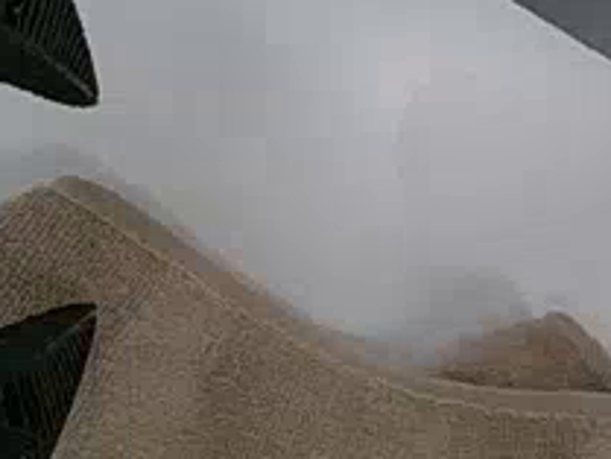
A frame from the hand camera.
Depth check: is the spot at pixel (x=106, y=317) in front of the spot at pixel (x=533, y=375) from the camera's point of view?
a: Yes
b: No
a
Depth check: is the spot at pixel (x=279, y=264) in front of the spot at pixel (x=153, y=247) from the camera's point of view?
a: No
b: Yes
a
Depth check: is the spot at pixel (x=80, y=296) in front of the spot at pixel (x=103, y=130) from the camera's point of view?
a: Yes
b: No
a
Estimate depth: the spot at pixel (x=13, y=302).
a: 7.6 in
b: 4.5 in
a
